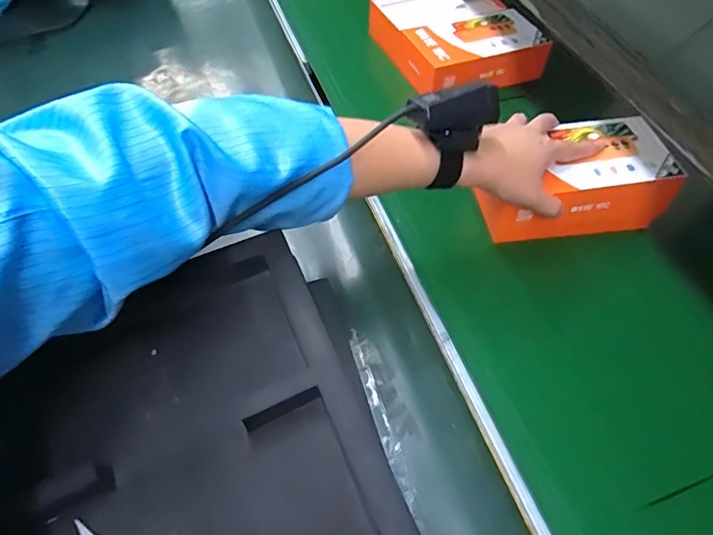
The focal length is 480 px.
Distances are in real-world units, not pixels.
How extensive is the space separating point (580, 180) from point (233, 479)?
0.39 m

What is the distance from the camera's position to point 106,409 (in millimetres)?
330

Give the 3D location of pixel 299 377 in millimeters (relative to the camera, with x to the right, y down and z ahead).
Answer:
(-35, 69, 306)

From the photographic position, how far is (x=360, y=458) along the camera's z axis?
28.4cm

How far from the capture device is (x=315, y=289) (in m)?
0.42

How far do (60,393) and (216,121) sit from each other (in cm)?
21.0

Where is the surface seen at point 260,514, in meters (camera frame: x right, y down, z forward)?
(-0.054, 0.142, 0.284)

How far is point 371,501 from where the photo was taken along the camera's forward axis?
10.60 inches

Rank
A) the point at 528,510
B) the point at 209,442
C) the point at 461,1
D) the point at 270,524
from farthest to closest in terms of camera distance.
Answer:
1. the point at 461,1
2. the point at 528,510
3. the point at 209,442
4. the point at 270,524

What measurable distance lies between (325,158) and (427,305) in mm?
187

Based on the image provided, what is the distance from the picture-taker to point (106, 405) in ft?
1.09

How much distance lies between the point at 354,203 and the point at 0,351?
0.31m

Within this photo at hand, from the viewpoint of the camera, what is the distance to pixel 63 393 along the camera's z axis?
340mm

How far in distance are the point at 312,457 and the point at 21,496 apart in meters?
0.16

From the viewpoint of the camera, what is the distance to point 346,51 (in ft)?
3.79

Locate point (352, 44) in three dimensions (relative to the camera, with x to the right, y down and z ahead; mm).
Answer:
(-6, -531, 1138)

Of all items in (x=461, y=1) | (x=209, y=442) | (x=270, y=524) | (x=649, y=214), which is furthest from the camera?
(x=461, y=1)

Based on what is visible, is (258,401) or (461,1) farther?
(461,1)

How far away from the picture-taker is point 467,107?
356 mm

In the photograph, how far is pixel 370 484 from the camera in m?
0.27

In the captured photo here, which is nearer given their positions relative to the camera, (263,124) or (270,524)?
(270,524)

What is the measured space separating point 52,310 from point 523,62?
61.5 centimetres

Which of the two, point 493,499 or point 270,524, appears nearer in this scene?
point 270,524
